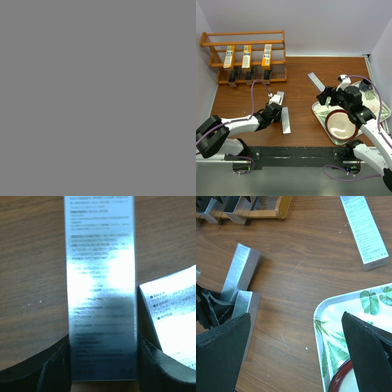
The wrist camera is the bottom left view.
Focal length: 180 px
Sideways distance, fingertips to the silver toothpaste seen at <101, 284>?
It's 1 millimeter left.
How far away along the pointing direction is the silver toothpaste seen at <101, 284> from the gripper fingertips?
It's 8 millimeters.
